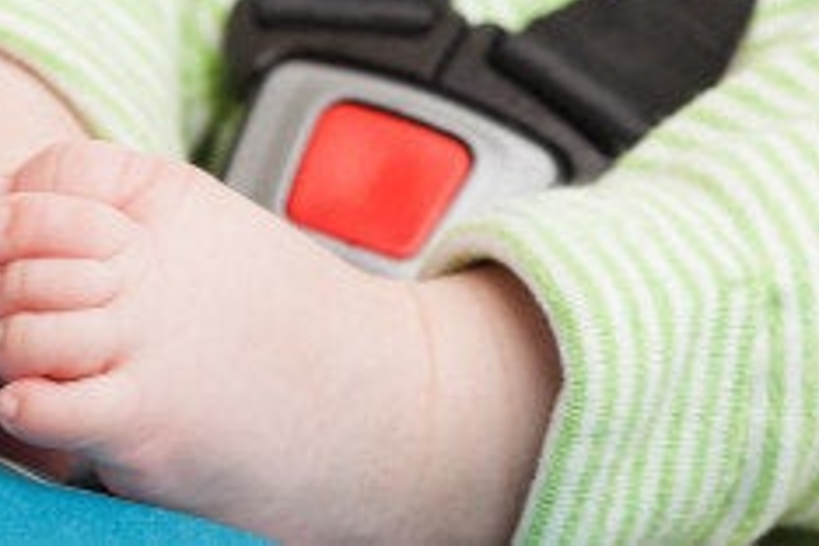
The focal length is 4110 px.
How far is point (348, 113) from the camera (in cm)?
71.4
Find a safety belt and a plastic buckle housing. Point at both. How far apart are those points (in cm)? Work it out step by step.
Safety belt: at (670, 12), depth: about 72.6 cm
Plastic buckle housing: at (376, 162), depth: about 71.0 cm
Gap across the image: about 5.7 cm
Depth gap = 72.6 - 71.0 = 1.6 cm
Distance = sqrt(gap across the image^2 + depth gap^2) = sqrt(5.7^2 + 1.6^2) = 5.9 cm
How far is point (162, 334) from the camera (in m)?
0.601
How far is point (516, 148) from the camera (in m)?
0.711
